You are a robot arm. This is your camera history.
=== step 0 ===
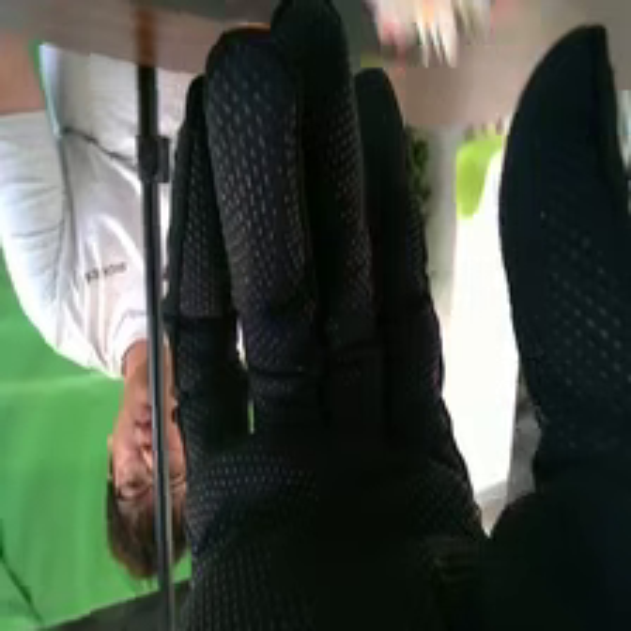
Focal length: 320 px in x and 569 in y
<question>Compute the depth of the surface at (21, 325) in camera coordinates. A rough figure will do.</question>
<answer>around 1084 millimeters</answer>
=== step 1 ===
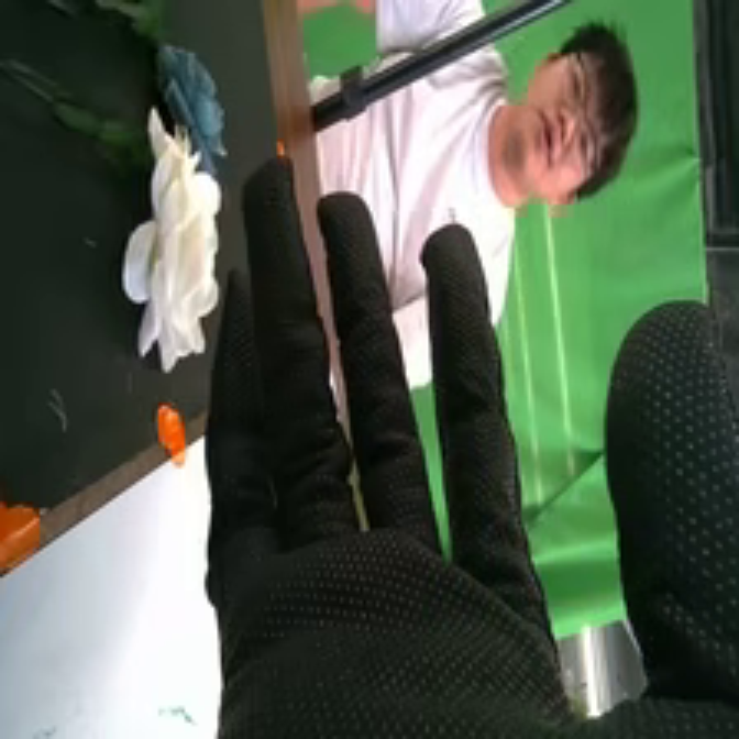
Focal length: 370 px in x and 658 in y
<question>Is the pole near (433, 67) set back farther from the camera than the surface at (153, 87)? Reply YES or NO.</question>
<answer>YES</answer>
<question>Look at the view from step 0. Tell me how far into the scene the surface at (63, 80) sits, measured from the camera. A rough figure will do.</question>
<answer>around 545 millimeters</answer>
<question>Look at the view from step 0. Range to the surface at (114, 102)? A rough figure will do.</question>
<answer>around 575 millimeters</answer>
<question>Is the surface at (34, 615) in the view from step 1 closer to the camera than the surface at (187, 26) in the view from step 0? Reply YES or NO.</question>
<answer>YES</answer>
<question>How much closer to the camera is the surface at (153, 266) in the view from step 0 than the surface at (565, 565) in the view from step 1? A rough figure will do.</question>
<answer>1089 millimeters</answer>
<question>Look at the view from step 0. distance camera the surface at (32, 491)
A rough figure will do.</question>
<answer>around 1201 millimeters</answer>
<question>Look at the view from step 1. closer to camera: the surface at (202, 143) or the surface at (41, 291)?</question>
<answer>the surface at (41, 291)</answer>
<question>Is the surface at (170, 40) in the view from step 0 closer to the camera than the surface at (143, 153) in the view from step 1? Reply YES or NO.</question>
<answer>NO</answer>
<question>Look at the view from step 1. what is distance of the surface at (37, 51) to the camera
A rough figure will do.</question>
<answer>around 154 millimeters</answer>
